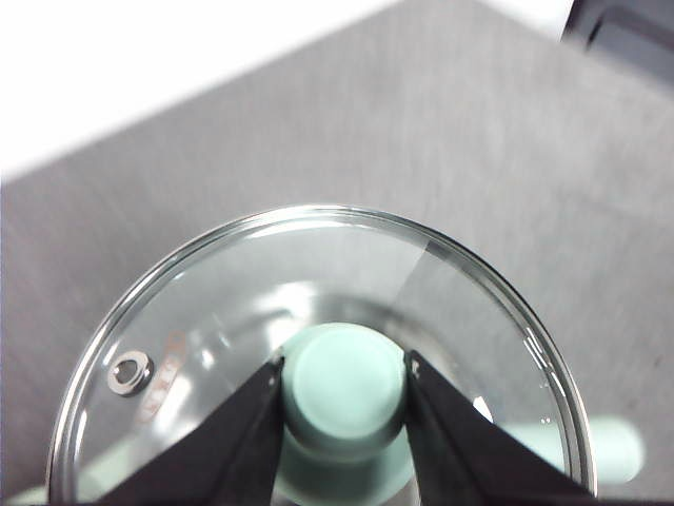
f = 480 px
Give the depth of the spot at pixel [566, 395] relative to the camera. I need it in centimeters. I'd estimate 15.3 centimeters.
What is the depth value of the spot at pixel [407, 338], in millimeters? The spot at pixel [407, 338] sits about 173 millimeters away.
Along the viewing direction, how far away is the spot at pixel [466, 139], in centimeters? Estimated at 54.8 centimeters.
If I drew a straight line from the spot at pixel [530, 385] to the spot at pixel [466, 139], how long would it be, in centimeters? They're about 43.3 centimeters apart.
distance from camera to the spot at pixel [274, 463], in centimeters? The spot at pixel [274, 463] sits about 10.6 centimeters away.
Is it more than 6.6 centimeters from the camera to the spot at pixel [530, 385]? Yep
